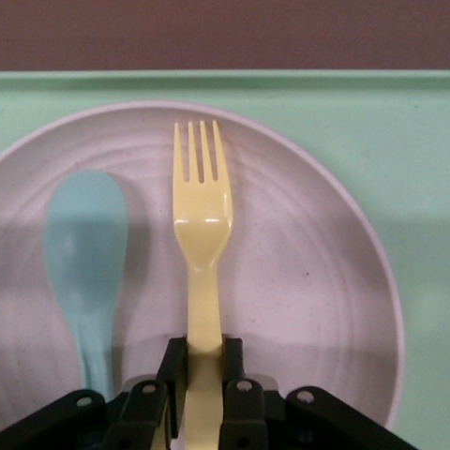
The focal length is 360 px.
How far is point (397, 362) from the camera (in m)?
0.15
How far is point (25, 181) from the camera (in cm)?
14.9
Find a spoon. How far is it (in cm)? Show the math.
Position in the image: (86, 227)
Edges: (49, 280), (119, 286)
Span in pixels = √((119 - 49)² + (286 - 280)²) = 70 px
Actual span ≈ 2.7 cm
Distance = focal length × actual span / span in pixels = 360 × 2.7 / 70 = 13.9 cm
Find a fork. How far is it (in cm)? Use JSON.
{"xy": [202, 206], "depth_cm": 15.0}
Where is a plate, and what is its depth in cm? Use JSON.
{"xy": [308, 294], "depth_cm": 16.3}
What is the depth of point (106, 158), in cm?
15.3
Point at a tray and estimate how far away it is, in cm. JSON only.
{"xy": [426, 145], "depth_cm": 16.3}
